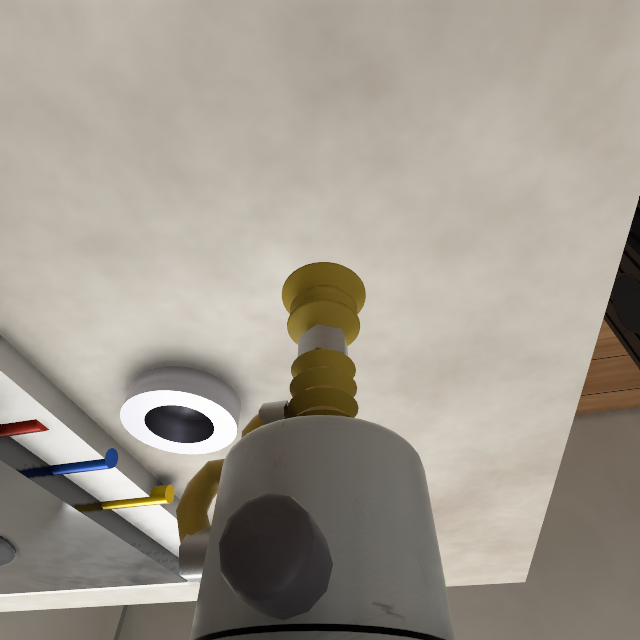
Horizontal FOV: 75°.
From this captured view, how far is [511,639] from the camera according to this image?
141.9 centimetres

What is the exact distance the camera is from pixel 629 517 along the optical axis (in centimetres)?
158.7

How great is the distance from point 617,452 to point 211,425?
202.6 centimetres

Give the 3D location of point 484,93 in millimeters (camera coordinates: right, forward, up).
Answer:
(65, 165, 89)

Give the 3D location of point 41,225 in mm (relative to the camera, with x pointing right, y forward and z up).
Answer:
(-138, 208, 47)

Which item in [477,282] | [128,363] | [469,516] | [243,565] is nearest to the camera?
[243,565]

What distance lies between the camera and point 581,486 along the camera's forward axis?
1.702 meters

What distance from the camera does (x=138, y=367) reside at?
28.2 centimetres

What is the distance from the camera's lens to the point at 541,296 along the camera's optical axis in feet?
0.774

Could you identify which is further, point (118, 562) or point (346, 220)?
point (118, 562)

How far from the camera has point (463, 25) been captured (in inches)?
5.91

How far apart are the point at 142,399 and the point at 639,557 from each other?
192.3 cm

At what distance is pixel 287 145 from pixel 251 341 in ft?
0.411

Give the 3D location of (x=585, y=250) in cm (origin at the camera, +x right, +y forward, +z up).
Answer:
(13.6, 21.5, 3.6)

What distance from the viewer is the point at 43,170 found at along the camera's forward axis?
18.8 centimetres

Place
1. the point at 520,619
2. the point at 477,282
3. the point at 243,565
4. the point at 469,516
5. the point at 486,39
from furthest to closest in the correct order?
1. the point at 520,619
2. the point at 469,516
3. the point at 477,282
4. the point at 486,39
5. the point at 243,565

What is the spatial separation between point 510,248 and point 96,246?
0.213m

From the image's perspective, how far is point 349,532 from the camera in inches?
2.27

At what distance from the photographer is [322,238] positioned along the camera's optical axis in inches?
8.32

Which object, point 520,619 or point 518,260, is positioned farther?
point 520,619

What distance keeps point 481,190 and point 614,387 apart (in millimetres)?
2007

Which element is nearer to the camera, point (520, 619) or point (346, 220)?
point (346, 220)

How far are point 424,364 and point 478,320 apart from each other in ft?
0.156
